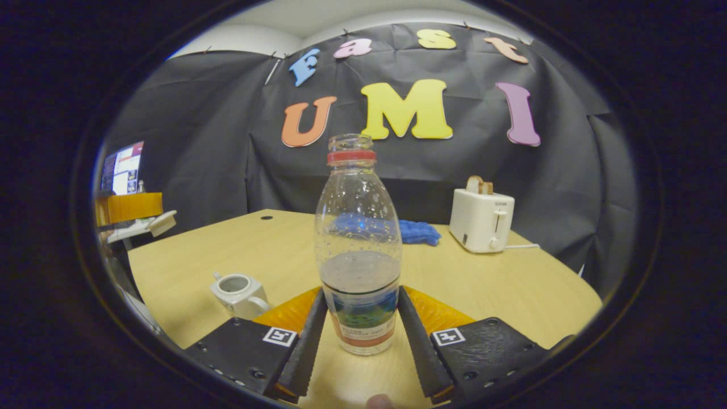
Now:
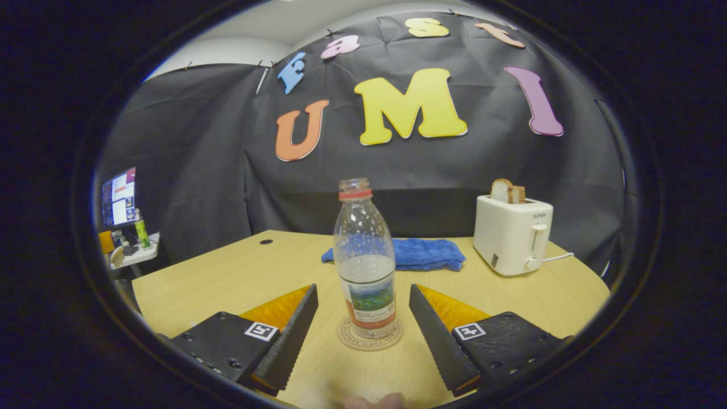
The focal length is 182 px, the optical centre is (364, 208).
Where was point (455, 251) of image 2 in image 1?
[433, 230]
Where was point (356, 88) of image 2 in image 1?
[363, 90]
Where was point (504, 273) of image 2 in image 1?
[473, 250]
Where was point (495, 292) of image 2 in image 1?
[464, 261]
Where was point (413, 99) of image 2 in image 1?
[411, 105]
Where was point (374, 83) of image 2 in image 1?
[379, 87]
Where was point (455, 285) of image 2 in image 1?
[432, 258]
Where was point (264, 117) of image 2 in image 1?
[272, 106]
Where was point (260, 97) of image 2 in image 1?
[270, 87]
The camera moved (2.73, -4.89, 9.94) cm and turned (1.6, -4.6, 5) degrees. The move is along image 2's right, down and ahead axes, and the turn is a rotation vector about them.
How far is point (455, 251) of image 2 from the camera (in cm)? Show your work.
Match in image 1: (433, 230)
Lens distortion: too large to triangulate
Depth ≈ 40.4 cm
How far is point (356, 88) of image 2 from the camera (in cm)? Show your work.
Match in image 1: (363, 90)
Lens distortion: too large to triangulate
Depth ≈ 57.4 cm
